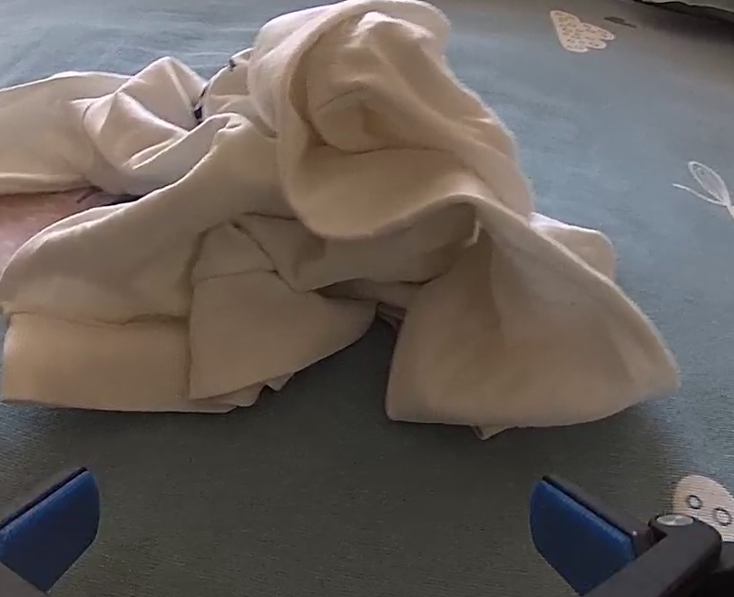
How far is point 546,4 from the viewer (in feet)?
2.367

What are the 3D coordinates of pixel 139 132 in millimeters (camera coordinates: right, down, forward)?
(-103, -76, 291)

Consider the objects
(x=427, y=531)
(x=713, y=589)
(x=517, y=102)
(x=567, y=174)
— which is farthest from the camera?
(x=517, y=102)

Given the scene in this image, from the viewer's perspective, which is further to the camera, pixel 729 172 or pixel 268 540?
pixel 729 172

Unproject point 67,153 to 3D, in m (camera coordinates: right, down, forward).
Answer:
(-0.172, -0.086, 0.360)

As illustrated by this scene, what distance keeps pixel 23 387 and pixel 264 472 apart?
3.68 inches

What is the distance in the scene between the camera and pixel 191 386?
239mm

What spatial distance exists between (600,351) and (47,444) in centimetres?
20.3

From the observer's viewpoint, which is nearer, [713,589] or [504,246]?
[713,589]

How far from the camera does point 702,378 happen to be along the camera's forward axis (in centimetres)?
29.2

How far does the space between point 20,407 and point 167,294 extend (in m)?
0.082

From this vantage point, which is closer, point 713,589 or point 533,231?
point 713,589

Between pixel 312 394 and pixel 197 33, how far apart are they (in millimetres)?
432

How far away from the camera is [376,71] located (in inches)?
8.43

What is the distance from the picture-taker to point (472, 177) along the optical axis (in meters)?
0.218

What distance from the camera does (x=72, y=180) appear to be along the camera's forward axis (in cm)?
35.9

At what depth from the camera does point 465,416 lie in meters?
0.244

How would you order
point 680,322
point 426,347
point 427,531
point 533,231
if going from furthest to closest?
point 680,322
point 426,347
point 427,531
point 533,231

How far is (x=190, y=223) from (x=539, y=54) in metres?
0.461

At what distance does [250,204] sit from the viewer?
228 millimetres

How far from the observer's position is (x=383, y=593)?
20.6 cm

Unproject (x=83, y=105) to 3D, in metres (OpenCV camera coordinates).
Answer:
(-0.166, -0.116, 0.365)

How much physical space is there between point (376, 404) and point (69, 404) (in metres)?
0.118
